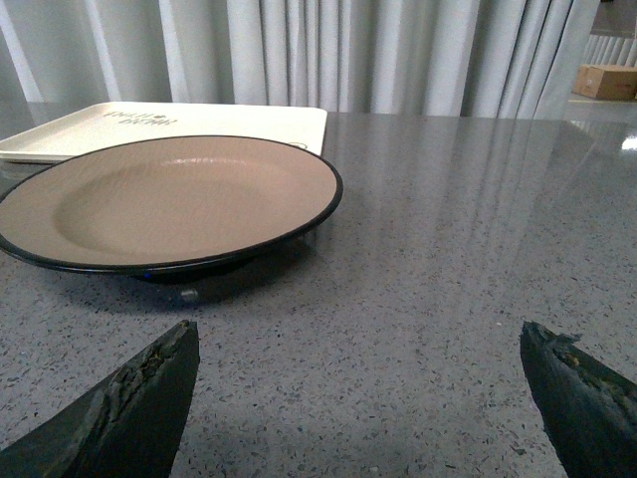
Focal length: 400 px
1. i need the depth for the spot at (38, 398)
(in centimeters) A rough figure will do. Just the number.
18
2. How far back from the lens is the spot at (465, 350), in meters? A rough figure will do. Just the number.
0.21
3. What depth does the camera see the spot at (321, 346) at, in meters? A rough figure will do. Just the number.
0.21
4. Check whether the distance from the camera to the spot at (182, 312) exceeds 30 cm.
no
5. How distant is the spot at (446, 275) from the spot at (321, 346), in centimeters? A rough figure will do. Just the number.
11
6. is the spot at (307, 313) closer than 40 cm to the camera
yes
